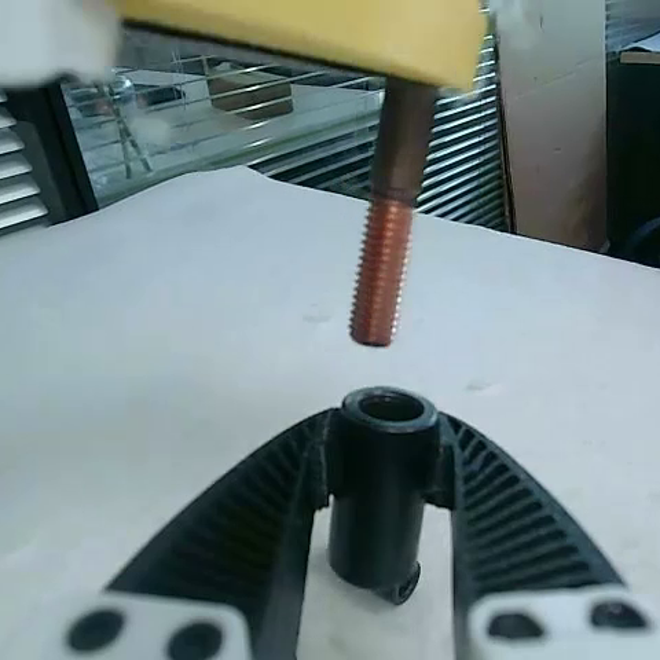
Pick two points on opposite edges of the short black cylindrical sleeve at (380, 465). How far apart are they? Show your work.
Actual span ~ 4.5 cm
Endpoints: (358, 587), (394, 388)
Apparent span = sqrt((394 - 358)**2 + (587 - 388)**2) = 202 px
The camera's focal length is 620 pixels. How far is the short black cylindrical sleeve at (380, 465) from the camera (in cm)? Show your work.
Depth = focal length * actual span / apparent span = 620 * 4.5 / 202 = 13.8 cm
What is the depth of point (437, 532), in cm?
26.8
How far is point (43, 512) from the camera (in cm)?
29.2
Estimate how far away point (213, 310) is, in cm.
44.8
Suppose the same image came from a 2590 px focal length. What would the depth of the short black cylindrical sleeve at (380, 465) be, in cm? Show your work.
Depth = focal length * actual span / apparent span = 2590 * 4.5 / 202 = 57.7 cm
